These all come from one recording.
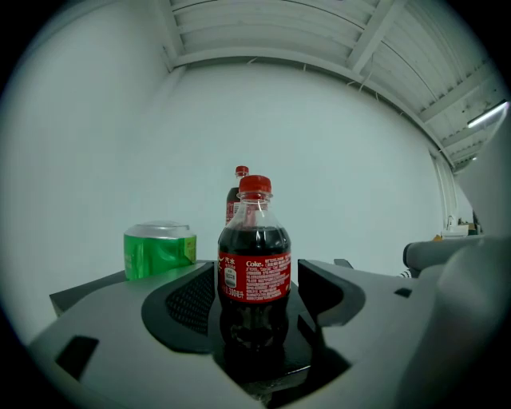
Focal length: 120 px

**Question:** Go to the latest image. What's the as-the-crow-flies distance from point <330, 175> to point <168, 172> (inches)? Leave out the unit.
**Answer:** 32.3

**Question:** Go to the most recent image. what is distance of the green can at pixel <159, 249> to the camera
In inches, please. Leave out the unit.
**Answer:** 2.6

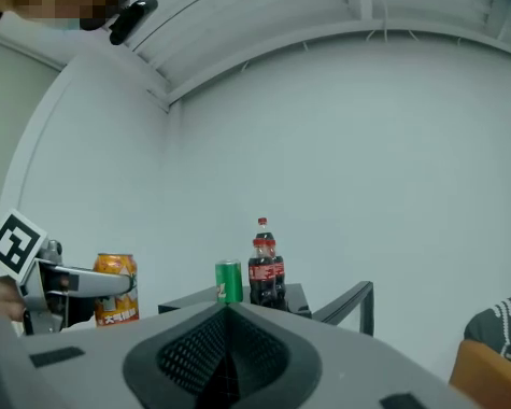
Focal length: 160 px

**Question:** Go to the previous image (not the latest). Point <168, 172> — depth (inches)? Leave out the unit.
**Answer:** 20.8

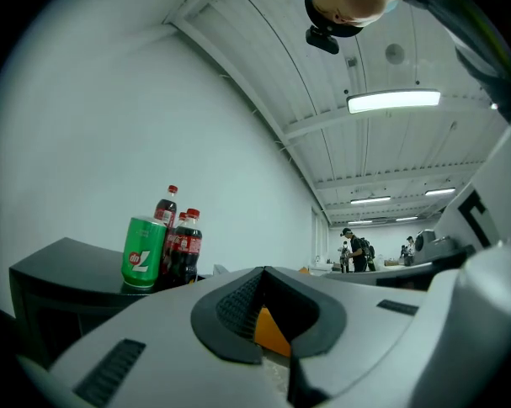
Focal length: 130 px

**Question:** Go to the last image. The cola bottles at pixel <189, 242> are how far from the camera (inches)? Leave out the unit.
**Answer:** 8.8

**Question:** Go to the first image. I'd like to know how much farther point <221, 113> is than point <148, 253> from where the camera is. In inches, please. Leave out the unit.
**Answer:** 20.9

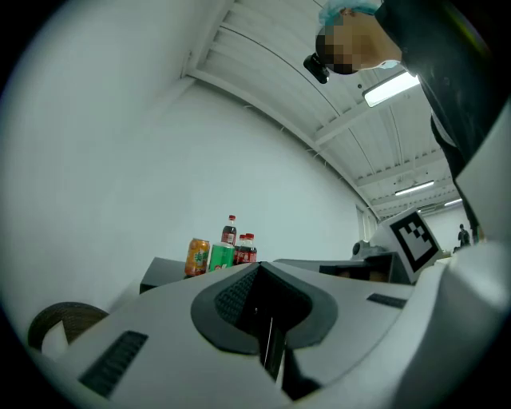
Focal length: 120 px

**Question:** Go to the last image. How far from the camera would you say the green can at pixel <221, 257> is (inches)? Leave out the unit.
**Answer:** 11.9

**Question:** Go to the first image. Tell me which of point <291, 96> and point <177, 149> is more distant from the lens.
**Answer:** point <291, 96>

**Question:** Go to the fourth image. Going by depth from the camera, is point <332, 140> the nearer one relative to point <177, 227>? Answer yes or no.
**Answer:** No

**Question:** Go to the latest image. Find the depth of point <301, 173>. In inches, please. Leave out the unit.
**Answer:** 60.3

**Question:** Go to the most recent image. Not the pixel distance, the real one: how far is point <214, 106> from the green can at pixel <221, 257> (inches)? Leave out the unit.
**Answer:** 57.0

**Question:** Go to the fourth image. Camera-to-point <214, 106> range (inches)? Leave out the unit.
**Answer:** 41.2

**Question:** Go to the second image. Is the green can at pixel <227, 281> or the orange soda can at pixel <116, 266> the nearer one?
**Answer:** orange soda can

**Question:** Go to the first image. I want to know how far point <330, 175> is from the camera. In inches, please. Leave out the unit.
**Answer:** 21.5

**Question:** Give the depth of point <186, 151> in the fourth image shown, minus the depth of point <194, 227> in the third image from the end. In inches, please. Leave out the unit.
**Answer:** -8.9

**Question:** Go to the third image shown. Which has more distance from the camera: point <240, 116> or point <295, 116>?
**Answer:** point <295, 116>

